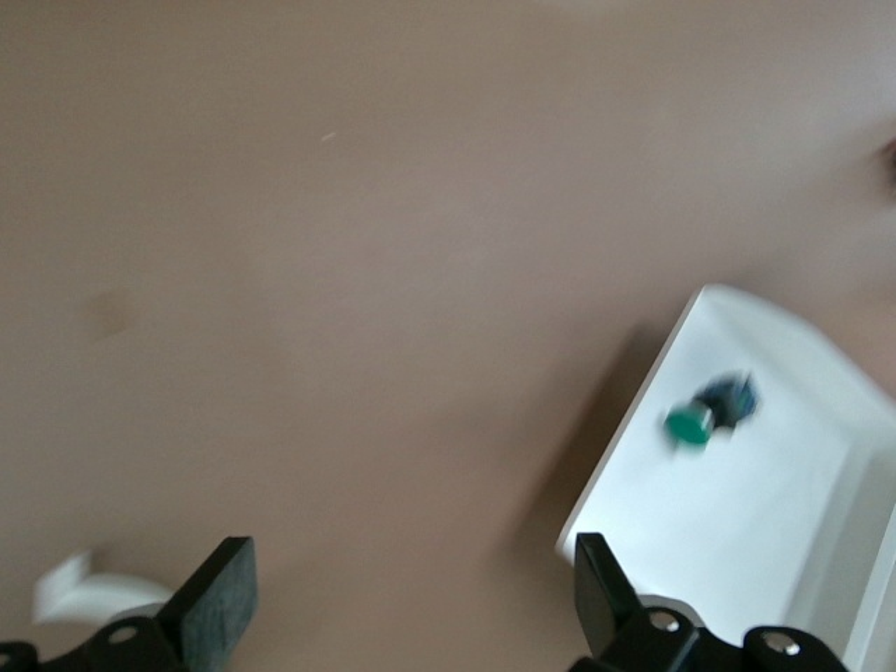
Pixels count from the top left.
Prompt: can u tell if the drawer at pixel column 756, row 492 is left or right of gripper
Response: right

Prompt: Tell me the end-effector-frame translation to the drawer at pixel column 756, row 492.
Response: right by 28.9 cm / down by 10.4 cm / forward by 32.2 cm

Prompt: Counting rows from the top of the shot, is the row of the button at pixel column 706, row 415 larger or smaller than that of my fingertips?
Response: smaller

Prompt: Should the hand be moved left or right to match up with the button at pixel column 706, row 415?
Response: right

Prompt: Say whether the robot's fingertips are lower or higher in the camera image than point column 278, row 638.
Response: higher

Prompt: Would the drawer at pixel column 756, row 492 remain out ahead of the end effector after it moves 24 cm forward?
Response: yes

